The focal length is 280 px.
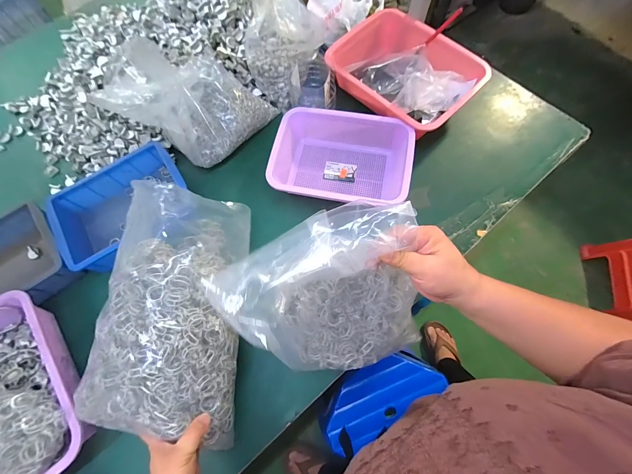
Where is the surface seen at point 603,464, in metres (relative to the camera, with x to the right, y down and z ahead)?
(0.150, 0.119, 0.145)

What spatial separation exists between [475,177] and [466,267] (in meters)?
0.391

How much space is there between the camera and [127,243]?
0.395 metres

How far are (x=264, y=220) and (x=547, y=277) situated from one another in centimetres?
130.0

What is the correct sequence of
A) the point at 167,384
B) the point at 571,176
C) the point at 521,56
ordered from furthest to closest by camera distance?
1. the point at 521,56
2. the point at 571,176
3. the point at 167,384

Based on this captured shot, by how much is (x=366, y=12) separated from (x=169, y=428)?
0.882m

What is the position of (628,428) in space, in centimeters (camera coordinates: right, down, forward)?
(16.6, 10.2, 14.7)

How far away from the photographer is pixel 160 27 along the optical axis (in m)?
0.675

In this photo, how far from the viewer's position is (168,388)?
14.29 inches

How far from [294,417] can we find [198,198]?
382mm

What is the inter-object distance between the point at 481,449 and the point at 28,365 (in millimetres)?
661

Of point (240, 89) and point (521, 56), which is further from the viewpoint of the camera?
point (521, 56)

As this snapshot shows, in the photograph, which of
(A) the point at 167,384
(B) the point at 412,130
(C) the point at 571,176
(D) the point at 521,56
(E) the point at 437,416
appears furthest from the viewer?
(D) the point at 521,56

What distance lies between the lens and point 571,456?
156 mm

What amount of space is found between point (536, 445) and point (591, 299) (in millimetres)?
1404

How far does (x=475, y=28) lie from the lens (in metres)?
1.690

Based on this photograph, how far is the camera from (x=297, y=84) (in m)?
0.588

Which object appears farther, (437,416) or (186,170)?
(186,170)

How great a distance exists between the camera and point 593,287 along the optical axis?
115.2 centimetres

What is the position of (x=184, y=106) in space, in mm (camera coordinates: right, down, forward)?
(-250, -249, 528)

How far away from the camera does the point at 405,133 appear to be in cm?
53.5

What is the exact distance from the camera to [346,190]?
582 mm

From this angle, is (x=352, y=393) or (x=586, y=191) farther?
(x=586, y=191)
